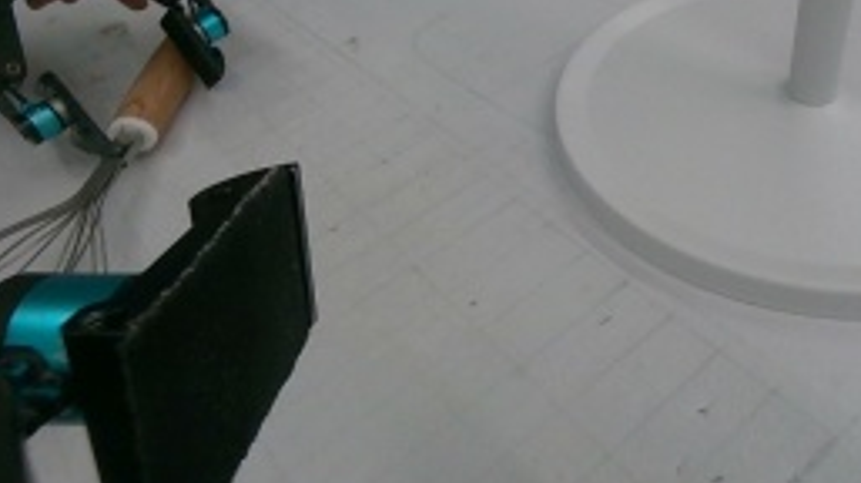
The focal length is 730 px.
> Rejecting the object shown lower in the frame, which of the wooden handle or the whisk would be chosen?
The wooden handle
> After a top-bottom mirror of this image, would the wooden handle sit in the right or left half?
Left
> If arms enter from the left and right edges of the photo and the nearer arm always does the grasp, should the left arm take the whisk?
Yes
